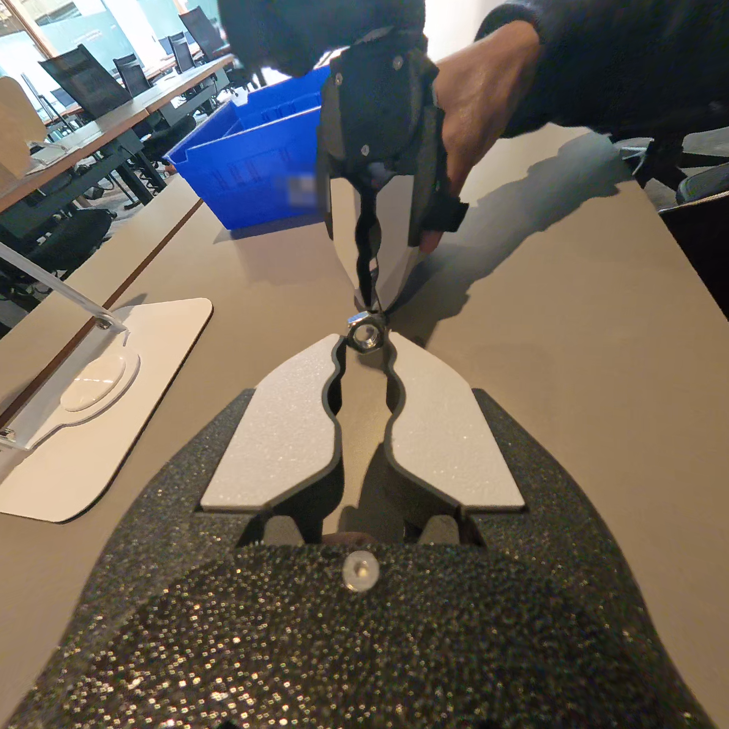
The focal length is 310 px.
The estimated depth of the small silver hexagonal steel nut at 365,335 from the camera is 0.132 m.
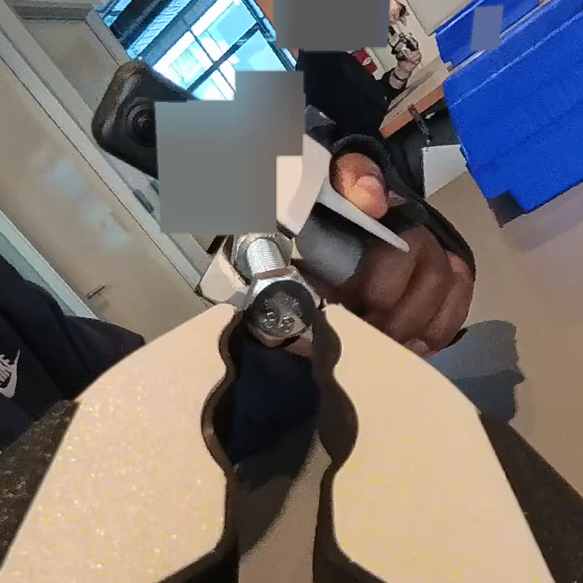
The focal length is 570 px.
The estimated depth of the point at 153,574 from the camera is 0.065 m.
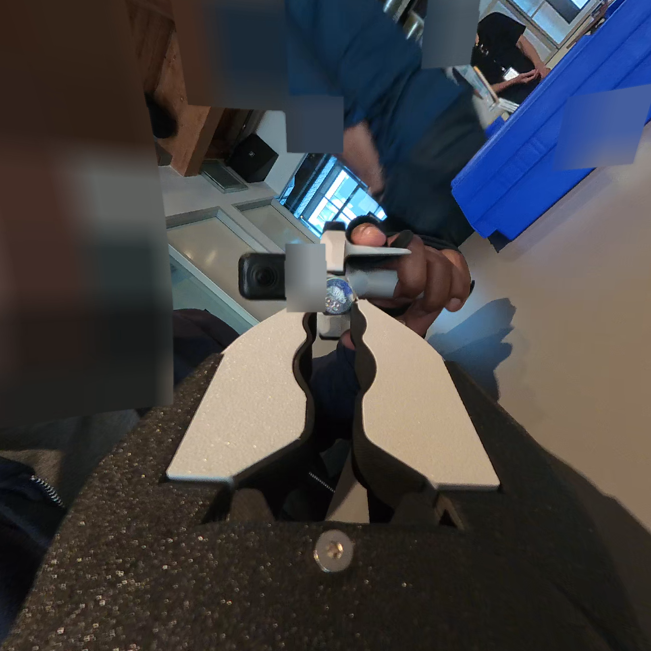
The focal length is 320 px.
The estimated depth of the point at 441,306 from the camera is 0.252 m.
